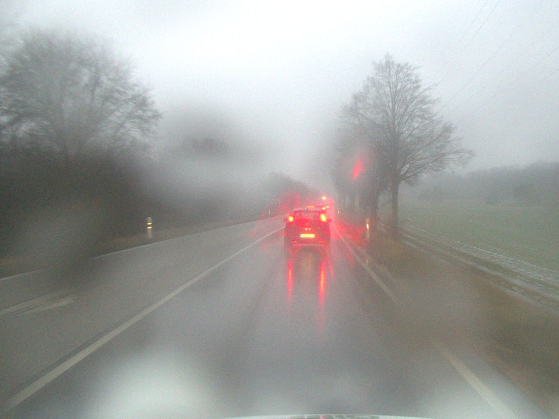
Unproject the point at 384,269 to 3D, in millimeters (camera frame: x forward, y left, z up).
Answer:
(13983, -2632, -1435)

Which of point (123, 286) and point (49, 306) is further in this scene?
point (123, 286)

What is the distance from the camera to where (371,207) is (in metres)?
23.8

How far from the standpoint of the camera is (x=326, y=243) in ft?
62.4

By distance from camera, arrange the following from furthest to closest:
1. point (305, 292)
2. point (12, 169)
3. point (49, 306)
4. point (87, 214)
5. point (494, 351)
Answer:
1. point (87, 214)
2. point (12, 169)
3. point (305, 292)
4. point (49, 306)
5. point (494, 351)

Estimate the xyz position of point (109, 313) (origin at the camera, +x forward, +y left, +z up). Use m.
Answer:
(7.89, 2.33, -1.37)

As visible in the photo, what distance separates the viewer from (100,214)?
28.7 metres

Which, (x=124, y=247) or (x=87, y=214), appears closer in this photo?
(x=124, y=247)

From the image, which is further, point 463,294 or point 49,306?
point 463,294

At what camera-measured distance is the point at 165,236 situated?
24353 millimetres

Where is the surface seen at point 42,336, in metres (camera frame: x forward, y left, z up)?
(6.51, 2.67, -1.36)

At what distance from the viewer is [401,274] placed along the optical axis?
13.2 m

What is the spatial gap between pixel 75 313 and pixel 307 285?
1162cm

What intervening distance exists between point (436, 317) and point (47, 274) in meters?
8.98

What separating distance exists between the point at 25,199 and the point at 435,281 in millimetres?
17158

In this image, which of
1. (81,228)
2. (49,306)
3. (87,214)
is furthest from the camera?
(87,214)

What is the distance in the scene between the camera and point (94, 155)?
2955 cm

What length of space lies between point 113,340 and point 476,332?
174 inches

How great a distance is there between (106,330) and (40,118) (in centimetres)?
2376

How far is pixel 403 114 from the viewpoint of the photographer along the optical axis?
41.2 meters

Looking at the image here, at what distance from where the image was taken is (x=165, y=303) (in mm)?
8965

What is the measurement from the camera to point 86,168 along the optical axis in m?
29.8

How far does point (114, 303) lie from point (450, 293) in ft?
18.6
